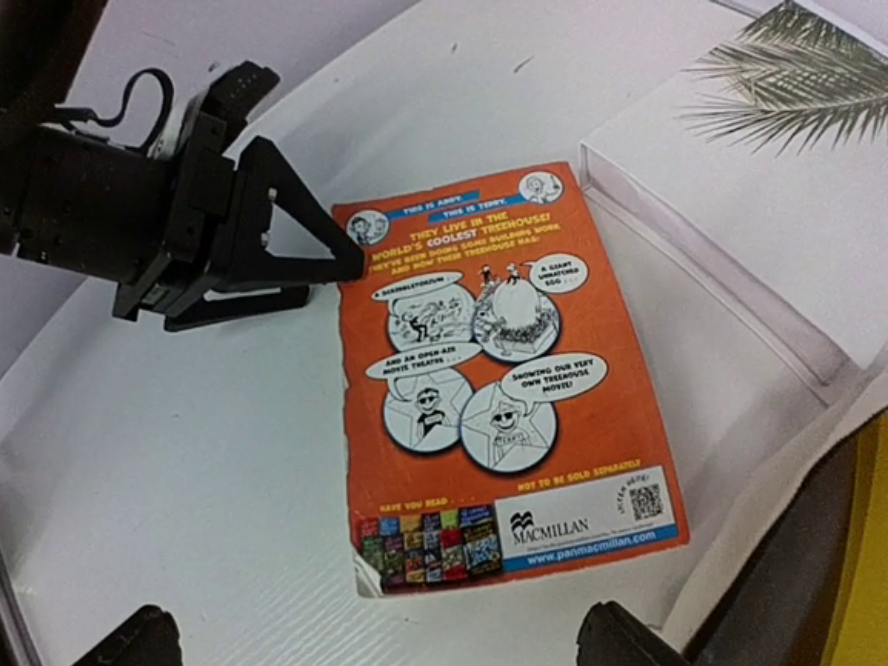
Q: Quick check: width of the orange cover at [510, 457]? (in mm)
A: My estimate is 129 mm.
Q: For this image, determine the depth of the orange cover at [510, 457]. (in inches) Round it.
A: 8 in or so.
